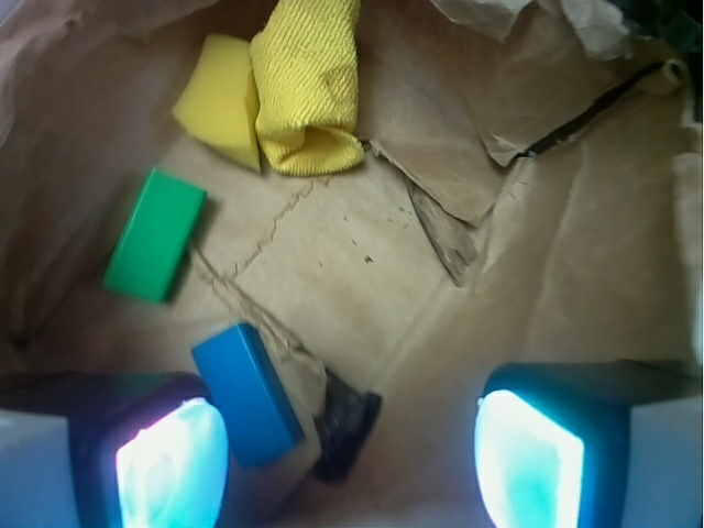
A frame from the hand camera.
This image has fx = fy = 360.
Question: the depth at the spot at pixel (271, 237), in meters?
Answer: Its depth is about 0.201m.

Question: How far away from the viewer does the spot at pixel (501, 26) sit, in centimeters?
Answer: It's about 12.0cm away.

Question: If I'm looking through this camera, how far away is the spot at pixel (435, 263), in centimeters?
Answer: Roughly 20.2cm from the viewpoint.

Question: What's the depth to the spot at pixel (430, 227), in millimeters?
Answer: 196mm.

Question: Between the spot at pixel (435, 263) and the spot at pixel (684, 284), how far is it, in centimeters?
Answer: The distance is about 12.5cm.

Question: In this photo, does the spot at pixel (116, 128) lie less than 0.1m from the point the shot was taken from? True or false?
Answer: false

